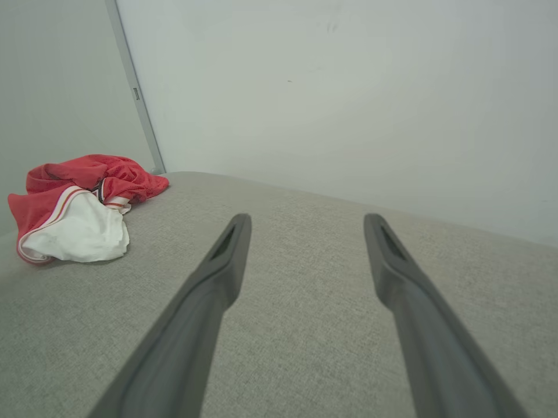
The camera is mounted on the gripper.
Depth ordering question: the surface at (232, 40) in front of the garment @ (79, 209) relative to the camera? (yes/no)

No.

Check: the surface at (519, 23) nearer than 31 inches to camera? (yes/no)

Yes.

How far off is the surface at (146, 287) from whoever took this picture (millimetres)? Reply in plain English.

The z-distance from the camera to the surface at (146, 287) is 284 millimetres.

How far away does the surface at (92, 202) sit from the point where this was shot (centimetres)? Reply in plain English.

The surface at (92, 202) has a depth from the camera of 39.4 centimetres.

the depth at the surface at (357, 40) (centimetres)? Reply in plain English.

The z-distance from the camera to the surface at (357, 40) is 49.1 centimetres.

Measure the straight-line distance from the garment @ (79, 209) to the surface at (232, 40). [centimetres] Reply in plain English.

In the real scene, the garment @ (79, 209) and the surface at (232, 40) are separated by 50.6 centimetres, point to point.

